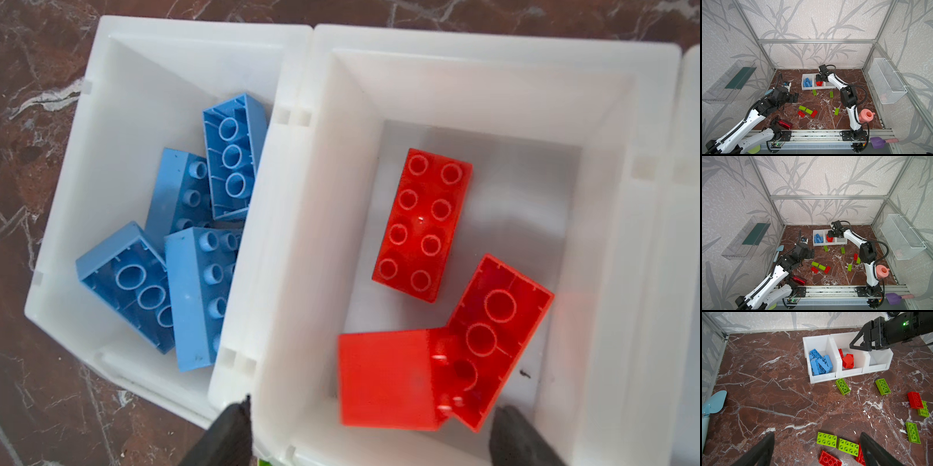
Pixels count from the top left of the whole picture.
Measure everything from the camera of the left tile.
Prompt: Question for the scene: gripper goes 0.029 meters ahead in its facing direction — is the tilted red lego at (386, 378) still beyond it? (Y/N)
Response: Y

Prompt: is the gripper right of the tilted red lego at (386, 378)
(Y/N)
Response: N

